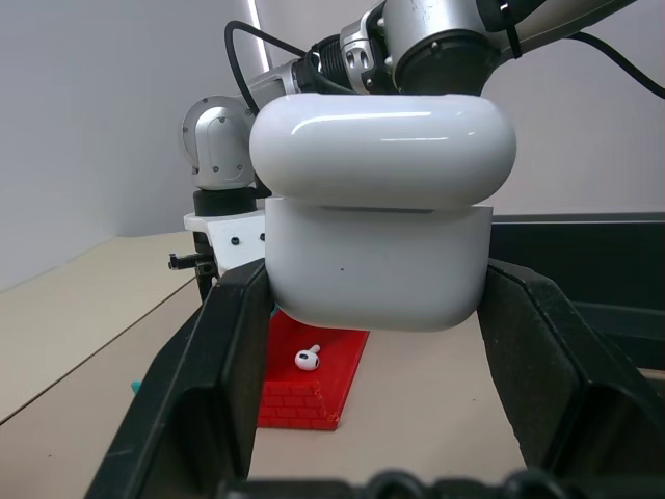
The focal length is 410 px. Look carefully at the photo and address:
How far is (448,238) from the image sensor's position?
0.084 meters

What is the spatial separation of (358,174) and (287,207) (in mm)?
19

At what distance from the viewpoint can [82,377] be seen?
36.0cm

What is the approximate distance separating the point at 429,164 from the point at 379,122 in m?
0.012

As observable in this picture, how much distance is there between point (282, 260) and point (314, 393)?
16.7 centimetres

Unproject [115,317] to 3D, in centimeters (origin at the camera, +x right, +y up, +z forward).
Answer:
(-25.4, -7.7, 47.6)

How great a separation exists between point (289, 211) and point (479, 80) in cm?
24.0

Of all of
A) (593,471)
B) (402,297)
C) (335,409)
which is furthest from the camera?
(335,409)

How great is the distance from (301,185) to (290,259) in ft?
0.059

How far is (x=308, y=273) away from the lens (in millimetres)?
88

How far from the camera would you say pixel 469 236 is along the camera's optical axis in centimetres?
8.4

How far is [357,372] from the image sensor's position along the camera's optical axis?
28.7cm

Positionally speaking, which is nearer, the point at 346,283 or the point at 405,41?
the point at 346,283

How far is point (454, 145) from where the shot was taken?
0.230ft

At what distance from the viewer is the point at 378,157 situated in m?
0.073

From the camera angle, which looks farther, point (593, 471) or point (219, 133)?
point (219, 133)

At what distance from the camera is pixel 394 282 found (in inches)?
3.44

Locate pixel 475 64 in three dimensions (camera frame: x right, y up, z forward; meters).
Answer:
(0.091, 0.120, 0.260)

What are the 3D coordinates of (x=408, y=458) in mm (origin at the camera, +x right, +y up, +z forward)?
(39, -106, 208)

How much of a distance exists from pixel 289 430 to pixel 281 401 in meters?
0.020

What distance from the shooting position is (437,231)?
8.4cm

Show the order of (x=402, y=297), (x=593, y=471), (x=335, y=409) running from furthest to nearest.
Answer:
(x=335, y=409)
(x=402, y=297)
(x=593, y=471)

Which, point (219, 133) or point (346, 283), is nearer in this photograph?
point (346, 283)
